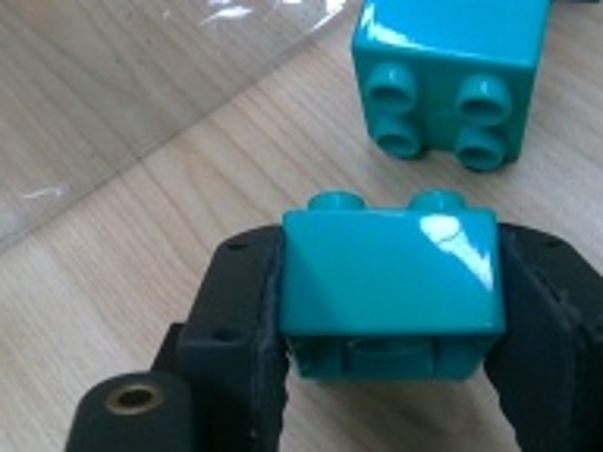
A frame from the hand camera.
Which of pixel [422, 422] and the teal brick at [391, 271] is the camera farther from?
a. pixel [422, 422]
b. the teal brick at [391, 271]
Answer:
a
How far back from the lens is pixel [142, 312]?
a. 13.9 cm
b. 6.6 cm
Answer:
a
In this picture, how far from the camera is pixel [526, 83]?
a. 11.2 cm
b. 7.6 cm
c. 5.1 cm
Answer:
a
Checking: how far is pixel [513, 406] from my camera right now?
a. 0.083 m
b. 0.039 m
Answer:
a
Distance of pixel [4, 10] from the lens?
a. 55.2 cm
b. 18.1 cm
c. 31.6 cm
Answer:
b
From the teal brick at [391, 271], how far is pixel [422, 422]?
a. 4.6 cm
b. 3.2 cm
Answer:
a
